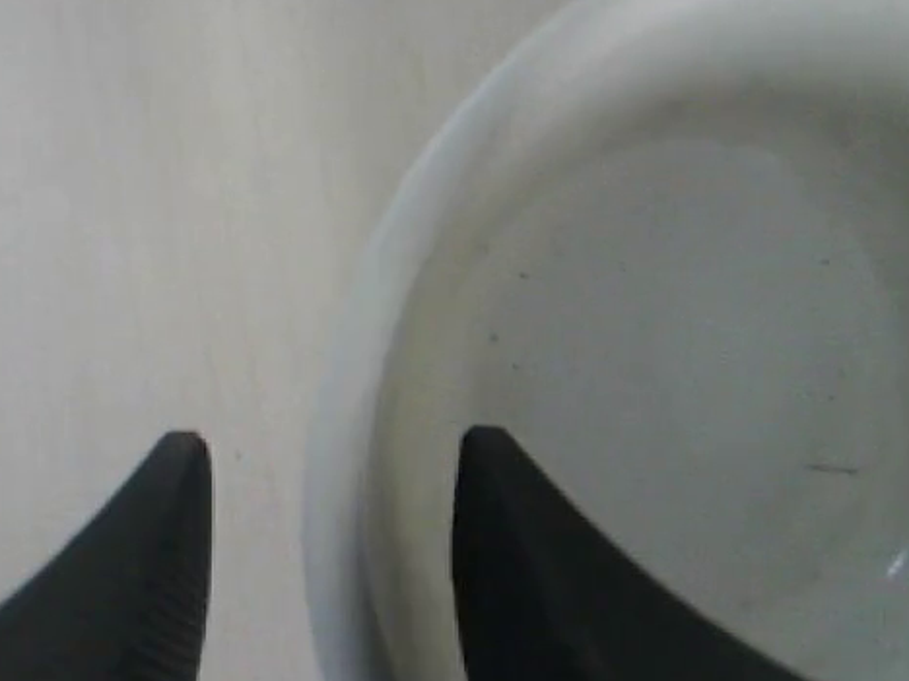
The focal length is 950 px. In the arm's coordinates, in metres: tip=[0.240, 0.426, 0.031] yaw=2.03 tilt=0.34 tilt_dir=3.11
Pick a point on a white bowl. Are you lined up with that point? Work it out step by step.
White bowl: pixel (657, 342)
Where the gripper would land: (304, 439)
Gap right in the picture ~ 0.057 m
Gap up in the picture ~ 0.015 m
Picture right, in the arm's axes = (cos(yaw), sin(yaw)) = (cos(2.03), sin(2.03)) = (-0.443, 0.896)
Picture up, in the arm's axes = (-sin(yaw), cos(yaw)) = (-0.896, -0.443)
Move = gap right * picture right + gap up * picture up = 0.057 * (-0.443, 0.896) + 0.015 * (-0.896, -0.443) = (-0.039, 0.044) m
Target = tip + move = (0.240, 0.426) + (-0.039, 0.044) = (0.201, 0.470) m
Length of the move = sqrt((-0.039)**2 + 0.044**2) = 0.059 m
Lined up (within 0.02 m)? 0.059 >= 0.02, so no
